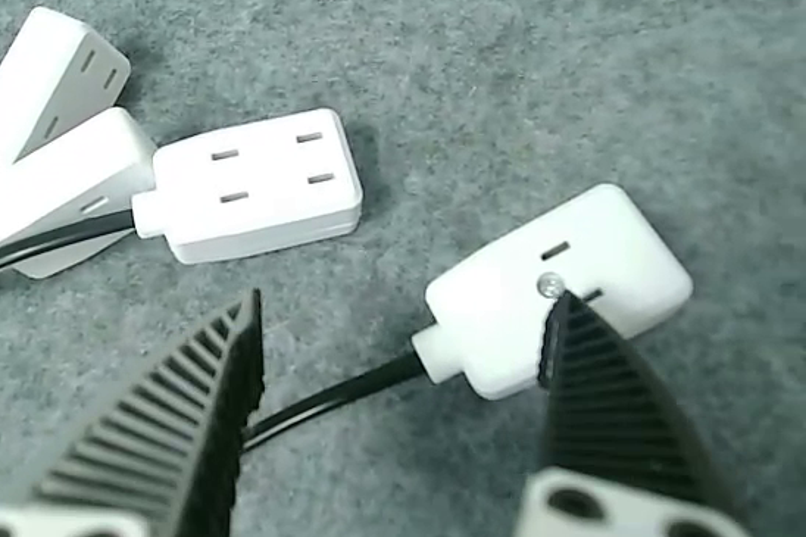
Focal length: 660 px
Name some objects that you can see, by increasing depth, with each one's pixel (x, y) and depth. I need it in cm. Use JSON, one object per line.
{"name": "white power outlet", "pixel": [491, 308], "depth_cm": 14.6}
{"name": "black cable", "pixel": [406, 367], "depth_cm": 15.8}
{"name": "white power outlet", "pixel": [269, 184], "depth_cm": 16.9}

